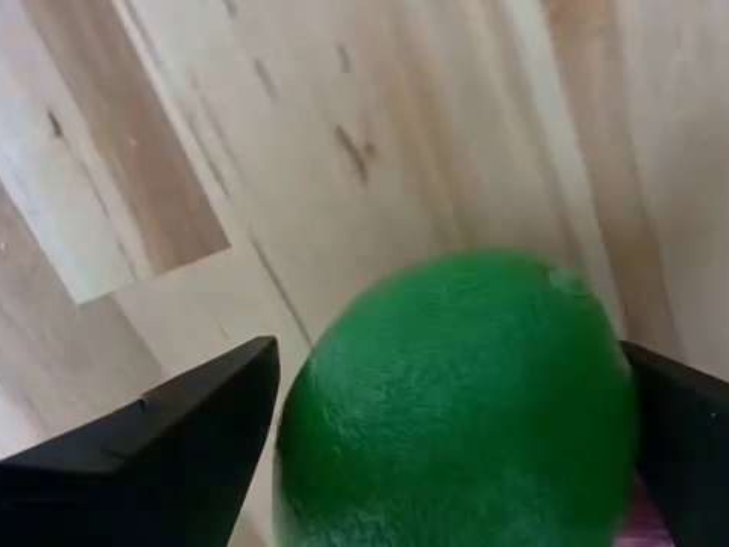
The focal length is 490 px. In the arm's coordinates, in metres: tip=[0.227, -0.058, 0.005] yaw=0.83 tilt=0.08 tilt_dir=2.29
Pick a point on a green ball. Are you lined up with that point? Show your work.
Green ball: pixel (456, 441)
Spot straight below the gripper: (452, 363)
Error right in the picture ≈ -0.003 m
Error up in the picture ≈ 0.002 m
Picture right, in the arm's axes = (cos(yaw), sin(yaw)) = (cos(0.83), sin(0.83)) = (0.675, 0.738)
Picture up, in the arm's axes = (-sin(yaw), cos(yaw)) = (-0.738, 0.675)
Move = error right × picture right + error up × picture up = -0.003 × (0.675, 0.738) + 0.002 × (-0.738, 0.675) = (-0.004, -0.001) m
Goal = tip + move = (0.227, -0.058) + (-0.004, -0.001) = (0.223, -0.059) m
Distance to move = √((-0.004)² + (-0.001)²) = 0.004 m
Lined up (within 0.02 m)? 0.004 < 0.02, so yes
